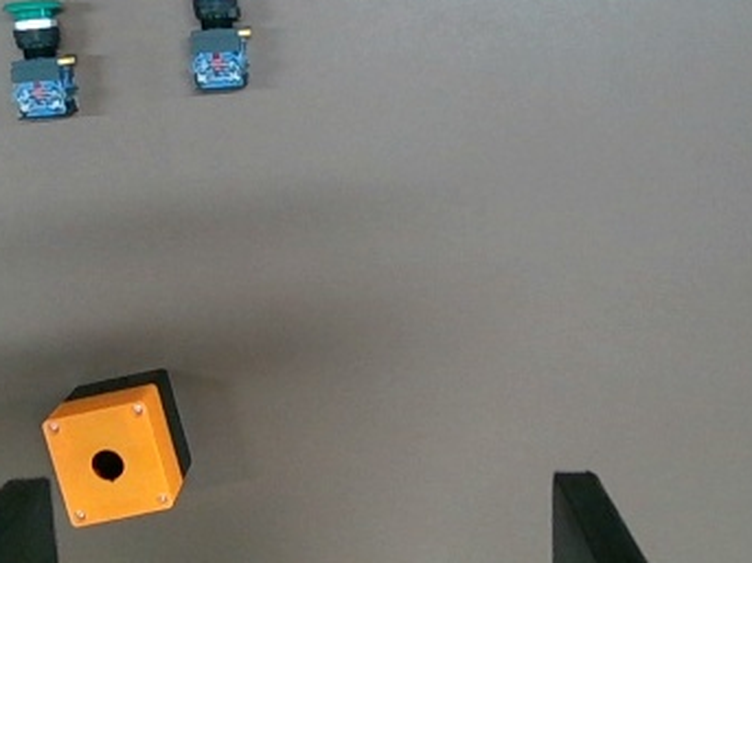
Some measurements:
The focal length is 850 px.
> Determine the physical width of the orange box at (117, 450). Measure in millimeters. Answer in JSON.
{"result_mm": 86}
